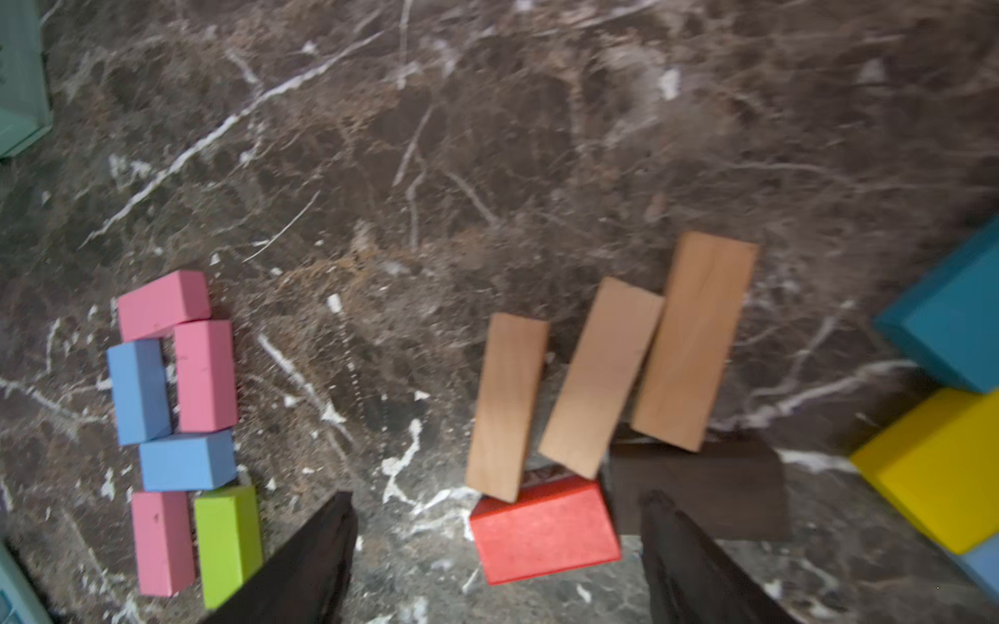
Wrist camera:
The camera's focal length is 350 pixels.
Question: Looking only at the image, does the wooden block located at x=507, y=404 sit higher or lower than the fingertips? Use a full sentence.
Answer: The wooden block located at x=507, y=404 is higher in the image.

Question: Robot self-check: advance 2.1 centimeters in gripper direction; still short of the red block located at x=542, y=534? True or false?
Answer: true

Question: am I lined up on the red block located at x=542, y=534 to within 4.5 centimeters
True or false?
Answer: false

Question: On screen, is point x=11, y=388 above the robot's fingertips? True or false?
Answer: True.

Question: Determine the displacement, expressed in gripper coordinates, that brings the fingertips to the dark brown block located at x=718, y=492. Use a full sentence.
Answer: Move the gripper 8.2 centimeters to the right, 2.5 centimeters down and 2.6 centimeters forward.

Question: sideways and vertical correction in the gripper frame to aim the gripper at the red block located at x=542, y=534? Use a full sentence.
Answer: Move the gripper 1.9 centimeters to the right and 5.6 centimeters down.

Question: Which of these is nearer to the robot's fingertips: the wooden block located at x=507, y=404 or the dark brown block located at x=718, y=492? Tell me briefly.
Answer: Looks like the wooden block.

